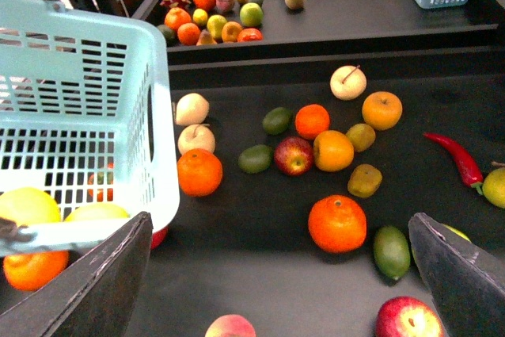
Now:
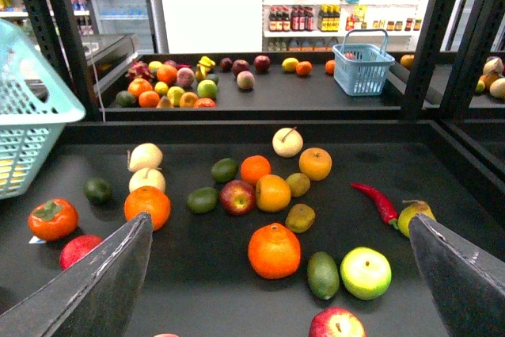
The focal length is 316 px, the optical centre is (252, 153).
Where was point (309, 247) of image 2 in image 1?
[374, 214]
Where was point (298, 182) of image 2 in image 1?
[362, 136]
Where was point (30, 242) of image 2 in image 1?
hidden
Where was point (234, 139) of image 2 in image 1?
[286, 79]
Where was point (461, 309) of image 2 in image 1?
on the gripper
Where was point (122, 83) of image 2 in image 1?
[158, 14]
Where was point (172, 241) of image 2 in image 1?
[226, 206]
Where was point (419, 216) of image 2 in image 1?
on the gripper
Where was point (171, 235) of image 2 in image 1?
[225, 198]
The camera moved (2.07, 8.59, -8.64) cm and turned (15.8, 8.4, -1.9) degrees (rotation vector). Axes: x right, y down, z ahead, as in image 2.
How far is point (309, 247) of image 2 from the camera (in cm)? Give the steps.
Match in image 1: (374, 214)
Lens distortion: small
Without the rotation = (374, 214) rotated by (-15.8, -8.4, 1.9) degrees = (328, 310)
Parallax in y = 310 - 247 = 63 px
Pixels from centre = 310 - 153 = 157 px
Depth = (focal length · move down - pixels from centre · move ahead) / parallax = (316 · 8.59 - 157 · (-8.64)) / 63 = (2714.44 - (-1356.48)) / 63 = 4070.92 / 63 = 64.6 cm
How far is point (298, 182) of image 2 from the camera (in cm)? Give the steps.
Match in image 1: (362, 136)
Lens distortion: small
Without the rotation = (362, 136) rotated by (-15.8, -8.4, 1.9) degrees = (313, 226)
Parallax in y = 226 - 182 = 44 px
Pixels from centre = 226 - 153 = 73 px
Depth = (focal length · move down - pixels from centre · move ahead) / parallax = (316 · 8.59 - 73 · (-8.64)) / 44 = (2714.44 - (-630.72)) / 44 = 3345.16 / 44 = 76.0 cm
